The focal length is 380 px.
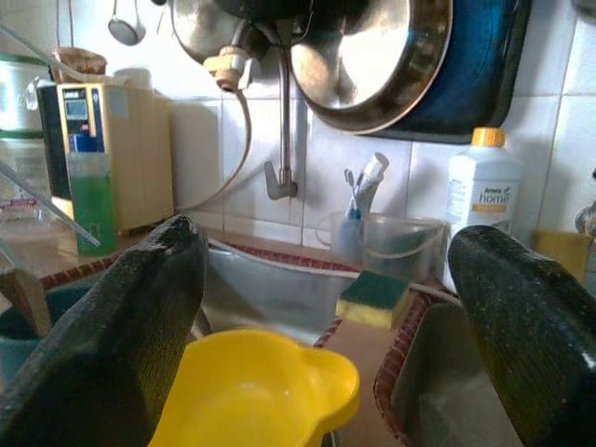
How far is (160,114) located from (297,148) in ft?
0.98

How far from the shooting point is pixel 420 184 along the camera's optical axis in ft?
2.02

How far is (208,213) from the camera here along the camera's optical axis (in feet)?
2.71

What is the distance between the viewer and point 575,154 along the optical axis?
0.52 metres

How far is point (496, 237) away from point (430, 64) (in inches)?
19.26

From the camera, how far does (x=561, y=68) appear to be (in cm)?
51.0

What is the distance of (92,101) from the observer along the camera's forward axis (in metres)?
0.67

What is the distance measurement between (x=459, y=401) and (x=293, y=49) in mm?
563

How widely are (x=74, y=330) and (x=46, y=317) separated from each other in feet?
0.88

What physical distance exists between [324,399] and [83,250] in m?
0.56

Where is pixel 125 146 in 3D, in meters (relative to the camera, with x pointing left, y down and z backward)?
(0.324, -0.132, -0.696)

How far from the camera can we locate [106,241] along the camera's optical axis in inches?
25.10

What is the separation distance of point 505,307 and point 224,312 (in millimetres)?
698

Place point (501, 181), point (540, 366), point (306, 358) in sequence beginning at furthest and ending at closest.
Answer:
point (501, 181)
point (306, 358)
point (540, 366)

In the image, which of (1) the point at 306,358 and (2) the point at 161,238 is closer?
(2) the point at 161,238

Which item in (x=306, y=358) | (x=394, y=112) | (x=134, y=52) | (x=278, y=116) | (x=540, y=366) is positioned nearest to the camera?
(x=540, y=366)

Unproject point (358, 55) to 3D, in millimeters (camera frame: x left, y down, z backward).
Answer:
(-86, -235, -545)

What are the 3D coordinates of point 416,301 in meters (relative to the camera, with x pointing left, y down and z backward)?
(-0.156, 0.112, -0.500)

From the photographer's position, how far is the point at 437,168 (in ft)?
1.97

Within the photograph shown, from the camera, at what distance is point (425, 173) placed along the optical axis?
60.9cm

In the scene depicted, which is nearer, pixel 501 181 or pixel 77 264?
pixel 501 181

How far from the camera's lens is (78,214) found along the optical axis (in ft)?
2.02
